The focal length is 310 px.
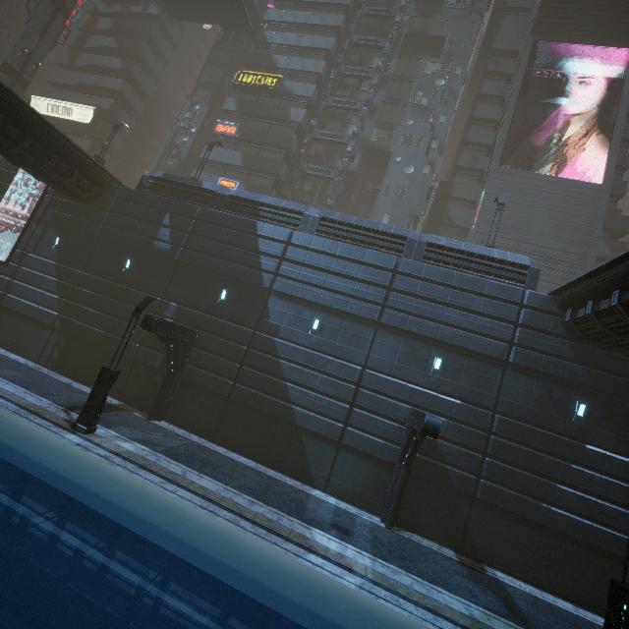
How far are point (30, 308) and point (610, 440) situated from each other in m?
30.8

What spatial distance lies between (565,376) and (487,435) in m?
4.24

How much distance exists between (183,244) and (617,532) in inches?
949

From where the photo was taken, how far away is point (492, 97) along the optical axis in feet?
110

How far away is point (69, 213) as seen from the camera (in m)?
20.5

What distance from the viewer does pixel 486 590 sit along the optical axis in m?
10.8

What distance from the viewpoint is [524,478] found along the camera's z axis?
13125 mm

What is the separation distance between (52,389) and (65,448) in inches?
263

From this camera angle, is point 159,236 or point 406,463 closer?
point 406,463

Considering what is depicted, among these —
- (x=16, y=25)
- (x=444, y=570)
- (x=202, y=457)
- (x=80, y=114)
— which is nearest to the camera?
(x=444, y=570)

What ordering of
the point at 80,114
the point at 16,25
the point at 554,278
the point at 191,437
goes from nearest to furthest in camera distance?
the point at 191,437 < the point at 554,278 < the point at 80,114 < the point at 16,25

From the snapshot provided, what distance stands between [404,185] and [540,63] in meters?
39.7

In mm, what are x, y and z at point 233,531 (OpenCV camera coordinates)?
(-2330, 6228, 9039)

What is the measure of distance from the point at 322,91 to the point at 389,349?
3180cm

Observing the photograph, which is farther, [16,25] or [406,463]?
[16,25]

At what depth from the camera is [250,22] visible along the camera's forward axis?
37344 mm

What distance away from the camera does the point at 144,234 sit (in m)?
19.0

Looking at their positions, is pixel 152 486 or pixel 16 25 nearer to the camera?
pixel 152 486

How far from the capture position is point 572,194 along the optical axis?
26.5 m

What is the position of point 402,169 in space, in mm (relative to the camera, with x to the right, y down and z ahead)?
(8731, -14390, 31219)

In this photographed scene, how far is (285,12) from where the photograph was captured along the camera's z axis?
3444 centimetres

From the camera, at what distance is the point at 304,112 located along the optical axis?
3102cm

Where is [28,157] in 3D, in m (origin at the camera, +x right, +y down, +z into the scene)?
(-14.80, -8.10, 16.25)
